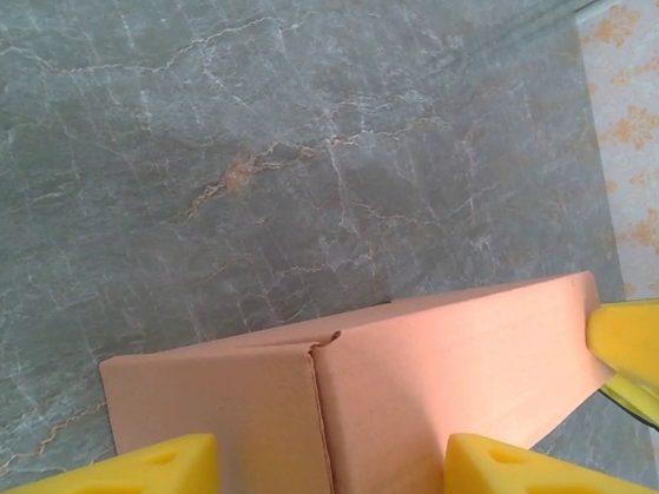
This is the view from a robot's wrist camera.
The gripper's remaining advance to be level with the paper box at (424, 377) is 0.010m.
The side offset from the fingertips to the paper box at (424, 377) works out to 0.020m to the right.
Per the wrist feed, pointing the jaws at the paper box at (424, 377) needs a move up.
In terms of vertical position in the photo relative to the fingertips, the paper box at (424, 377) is further up.
